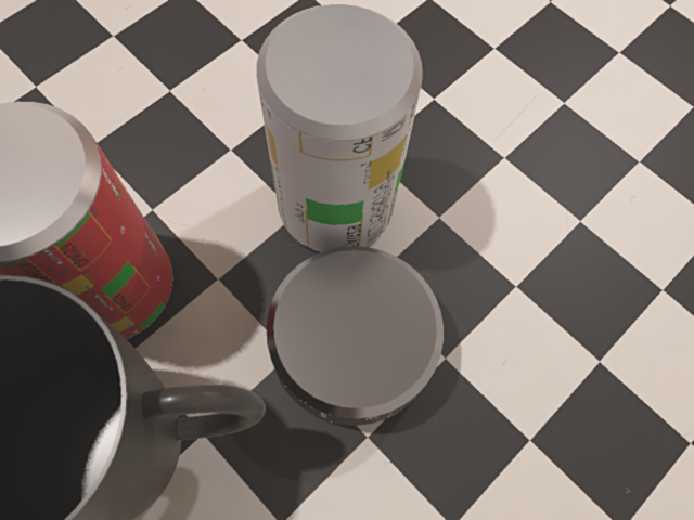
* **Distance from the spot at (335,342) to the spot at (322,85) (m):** 0.118 metres
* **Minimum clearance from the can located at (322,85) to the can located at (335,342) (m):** 0.007 metres
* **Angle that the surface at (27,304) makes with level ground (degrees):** 89 deg
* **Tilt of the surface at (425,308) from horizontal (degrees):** 1 deg
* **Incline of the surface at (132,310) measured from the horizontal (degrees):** 90 deg
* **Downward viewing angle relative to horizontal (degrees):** 68 deg
